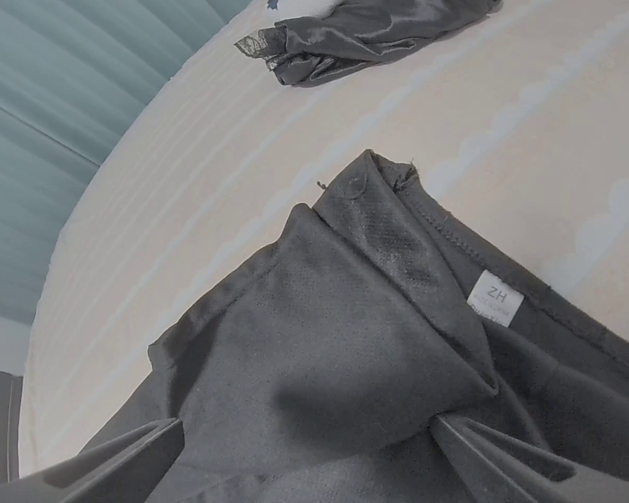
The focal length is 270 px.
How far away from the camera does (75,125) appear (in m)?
1.042

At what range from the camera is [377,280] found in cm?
12.9

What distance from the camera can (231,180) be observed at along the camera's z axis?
0.819 feet

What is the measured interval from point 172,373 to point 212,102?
0.410m

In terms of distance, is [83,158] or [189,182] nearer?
[189,182]

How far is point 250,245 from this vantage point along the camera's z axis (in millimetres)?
194

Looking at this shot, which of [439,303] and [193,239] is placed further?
[193,239]

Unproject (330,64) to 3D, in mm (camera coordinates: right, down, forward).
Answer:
(16, -177, 235)

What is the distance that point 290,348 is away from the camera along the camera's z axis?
5.36 inches

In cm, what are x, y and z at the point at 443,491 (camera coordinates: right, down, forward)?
(5.1, 8.8, 7.4)

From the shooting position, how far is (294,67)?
9.60 inches

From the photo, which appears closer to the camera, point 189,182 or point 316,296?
point 316,296

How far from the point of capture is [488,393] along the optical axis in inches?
3.26

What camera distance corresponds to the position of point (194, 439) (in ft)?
0.457

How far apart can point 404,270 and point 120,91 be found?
62.60 inches

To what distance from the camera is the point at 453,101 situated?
159mm

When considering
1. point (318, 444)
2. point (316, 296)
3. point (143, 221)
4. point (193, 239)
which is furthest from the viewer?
point (143, 221)

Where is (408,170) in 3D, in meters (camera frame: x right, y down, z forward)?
(0.053, -0.046, 0.148)

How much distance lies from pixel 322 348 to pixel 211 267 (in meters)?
0.123

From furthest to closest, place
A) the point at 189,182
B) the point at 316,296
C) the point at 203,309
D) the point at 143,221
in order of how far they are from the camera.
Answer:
the point at 143,221 > the point at 189,182 > the point at 203,309 > the point at 316,296

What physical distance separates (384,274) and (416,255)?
18 millimetres

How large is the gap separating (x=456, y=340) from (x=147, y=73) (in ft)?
5.225

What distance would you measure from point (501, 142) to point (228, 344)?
0.199m
